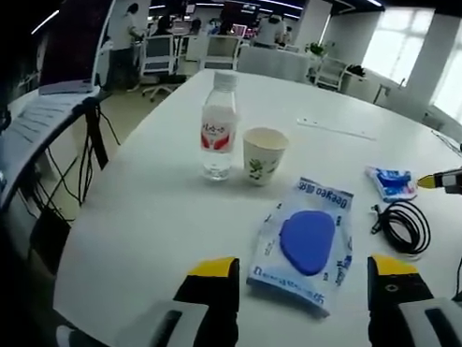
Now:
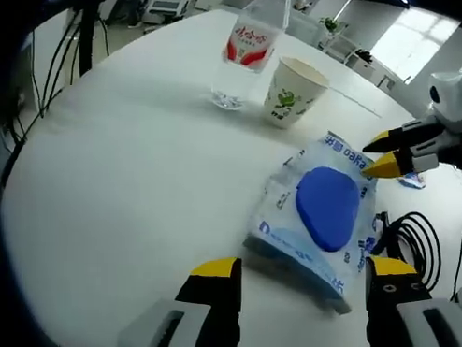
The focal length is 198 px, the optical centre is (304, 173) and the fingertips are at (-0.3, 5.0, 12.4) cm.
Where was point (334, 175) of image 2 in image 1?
[309, 215]
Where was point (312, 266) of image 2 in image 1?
[296, 289]
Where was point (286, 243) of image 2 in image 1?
[275, 277]
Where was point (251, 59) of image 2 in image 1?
[220, 144]
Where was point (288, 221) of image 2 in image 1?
[275, 261]
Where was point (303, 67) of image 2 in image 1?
[266, 135]
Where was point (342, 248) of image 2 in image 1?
[321, 270]
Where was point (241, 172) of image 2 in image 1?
[233, 229]
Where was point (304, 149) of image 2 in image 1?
[281, 202]
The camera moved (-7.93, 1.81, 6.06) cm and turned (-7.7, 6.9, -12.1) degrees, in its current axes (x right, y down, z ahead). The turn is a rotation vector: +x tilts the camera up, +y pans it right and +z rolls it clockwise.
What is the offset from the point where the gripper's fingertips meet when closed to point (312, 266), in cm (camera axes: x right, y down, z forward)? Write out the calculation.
Match in image 1: (296, 289)
Lens distortion: too large to triangulate
Depth ~ 13.4 cm
Right of the camera ~ 0.6 cm
Down from the camera ~ 6.8 cm
Offset = (right, down, depth) - fingertips = (0.6, 6.8, 13.4) - (-0.3, 5.0, 12.4) = (0.9, 1.8, 1.0) cm
Would the fingertips close on that exact spot? maybe
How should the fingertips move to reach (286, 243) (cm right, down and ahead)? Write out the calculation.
Match in image 1: (275, 277)
Lens distortion: too large to triangulate
Depth ~ 13.7 cm
Right of the camera ~ -1.3 cm
Down from the camera ~ 5.1 cm
Offset = (right, down, depth) - fingertips = (-1.3, 5.1, 13.7) - (-0.3, 5.0, 12.4) = (-1.0, 0.1, 1.3) cm
Would the fingertips close on that exact spot? maybe
